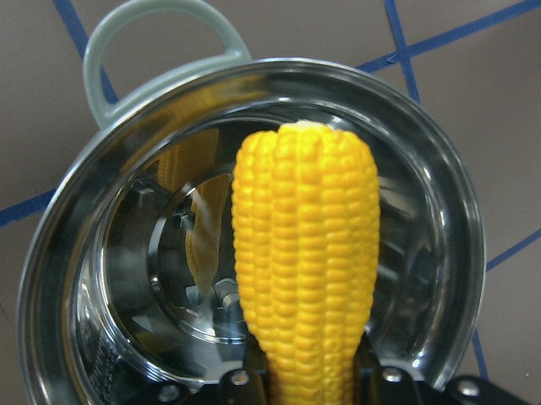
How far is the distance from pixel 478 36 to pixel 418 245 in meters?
0.240

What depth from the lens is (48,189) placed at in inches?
10.51

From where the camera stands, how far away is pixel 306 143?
114mm

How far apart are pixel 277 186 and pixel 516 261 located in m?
0.429

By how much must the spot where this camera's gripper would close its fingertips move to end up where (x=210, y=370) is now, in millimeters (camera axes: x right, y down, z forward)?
(-56, 61, 115)

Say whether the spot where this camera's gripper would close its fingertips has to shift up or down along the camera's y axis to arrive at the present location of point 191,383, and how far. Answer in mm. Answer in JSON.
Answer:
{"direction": "down", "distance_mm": 64}

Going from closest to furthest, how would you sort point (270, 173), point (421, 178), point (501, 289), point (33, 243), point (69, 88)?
point (270, 173), point (33, 243), point (421, 178), point (69, 88), point (501, 289)

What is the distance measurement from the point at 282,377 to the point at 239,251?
4.3cm

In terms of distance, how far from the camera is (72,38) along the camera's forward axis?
0.256 meters

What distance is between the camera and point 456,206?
0.221 metres

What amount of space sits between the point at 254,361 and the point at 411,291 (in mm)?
162

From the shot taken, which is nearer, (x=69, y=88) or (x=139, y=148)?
(x=139, y=148)

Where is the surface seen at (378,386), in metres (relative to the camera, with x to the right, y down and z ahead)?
(0.029, 0.052, 0.109)

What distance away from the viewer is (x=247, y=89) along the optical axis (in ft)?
0.568

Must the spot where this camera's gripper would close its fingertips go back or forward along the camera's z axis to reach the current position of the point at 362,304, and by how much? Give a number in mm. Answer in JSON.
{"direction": "back", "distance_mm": 34}

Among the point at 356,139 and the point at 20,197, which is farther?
the point at 20,197

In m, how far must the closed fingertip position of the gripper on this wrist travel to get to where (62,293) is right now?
0.106

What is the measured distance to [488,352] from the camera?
44.9 cm

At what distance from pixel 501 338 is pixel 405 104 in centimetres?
39.4

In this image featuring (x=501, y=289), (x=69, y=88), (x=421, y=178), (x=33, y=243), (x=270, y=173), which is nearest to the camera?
(x=270, y=173)

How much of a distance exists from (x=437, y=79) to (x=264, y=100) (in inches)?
9.58

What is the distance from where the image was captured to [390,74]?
0.341 metres

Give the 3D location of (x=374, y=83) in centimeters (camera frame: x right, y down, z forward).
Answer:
(4.6, -5.4, 17.9)

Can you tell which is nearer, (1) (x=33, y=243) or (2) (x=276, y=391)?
(2) (x=276, y=391)

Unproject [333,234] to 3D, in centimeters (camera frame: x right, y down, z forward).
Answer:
(1.8, 1.0, 11.6)

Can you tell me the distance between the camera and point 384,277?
0.268 meters

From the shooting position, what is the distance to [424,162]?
21.3 centimetres
